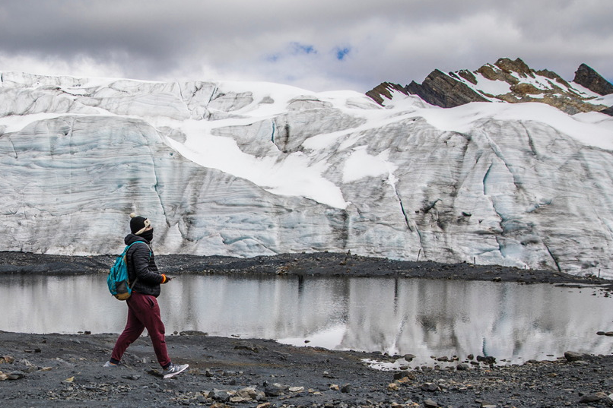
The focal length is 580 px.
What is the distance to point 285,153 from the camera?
4461cm

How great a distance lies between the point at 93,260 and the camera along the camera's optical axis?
3228 cm

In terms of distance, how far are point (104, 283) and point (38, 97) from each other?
82.9ft

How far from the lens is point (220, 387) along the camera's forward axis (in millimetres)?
6629

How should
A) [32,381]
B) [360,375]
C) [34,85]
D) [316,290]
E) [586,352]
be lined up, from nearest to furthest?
1. [32,381]
2. [360,375]
3. [586,352]
4. [316,290]
5. [34,85]

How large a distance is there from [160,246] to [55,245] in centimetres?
611

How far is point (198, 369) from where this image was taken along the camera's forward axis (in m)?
8.03

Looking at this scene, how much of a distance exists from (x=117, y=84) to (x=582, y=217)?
149 ft

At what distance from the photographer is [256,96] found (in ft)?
195

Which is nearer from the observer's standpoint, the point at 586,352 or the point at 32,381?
the point at 32,381

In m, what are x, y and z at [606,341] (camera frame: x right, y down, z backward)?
(6.23, 2.86, -12.27)

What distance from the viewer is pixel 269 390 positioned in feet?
21.2

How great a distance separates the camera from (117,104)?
52523 mm

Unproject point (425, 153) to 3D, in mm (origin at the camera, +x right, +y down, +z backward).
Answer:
(7791, -3296, -38400)

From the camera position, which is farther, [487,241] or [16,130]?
[16,130]

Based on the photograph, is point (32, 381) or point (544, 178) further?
point (544, 178)

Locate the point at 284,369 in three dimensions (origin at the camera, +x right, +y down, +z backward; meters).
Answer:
(-0.34, 2.47, -8.71)

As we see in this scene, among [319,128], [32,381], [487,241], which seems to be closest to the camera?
[32,381]

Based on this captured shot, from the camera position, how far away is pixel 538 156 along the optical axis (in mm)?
36132

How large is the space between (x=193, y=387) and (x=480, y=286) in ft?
68.2

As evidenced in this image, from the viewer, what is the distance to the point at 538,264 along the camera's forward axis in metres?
31.2

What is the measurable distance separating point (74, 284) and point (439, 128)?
1034 inches

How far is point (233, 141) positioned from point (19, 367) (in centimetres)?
4039
